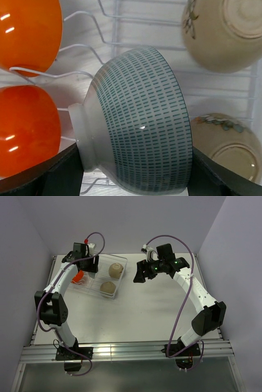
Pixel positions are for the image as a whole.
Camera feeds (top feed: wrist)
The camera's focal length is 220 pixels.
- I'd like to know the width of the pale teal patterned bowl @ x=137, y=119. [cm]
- 6.5 centimeters.
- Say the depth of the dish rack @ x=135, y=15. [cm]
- 29.3 centimeters.
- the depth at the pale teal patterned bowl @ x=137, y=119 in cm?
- 11.5 centimeters.
